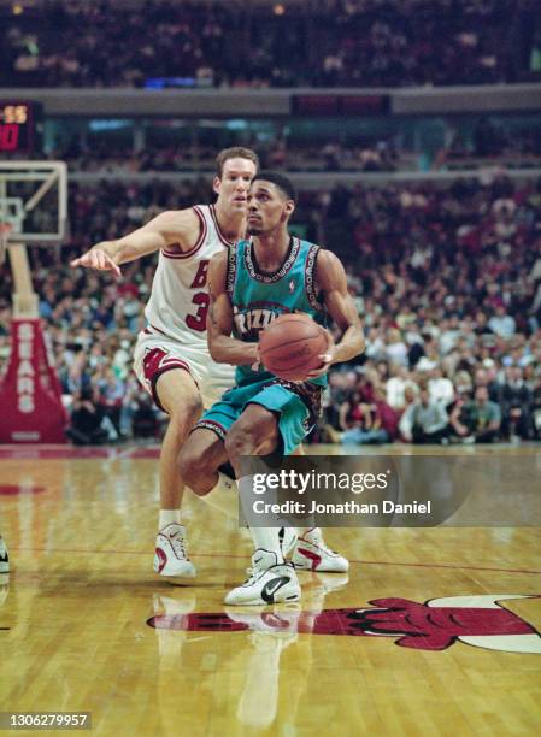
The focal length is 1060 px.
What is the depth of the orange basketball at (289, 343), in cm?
444.1
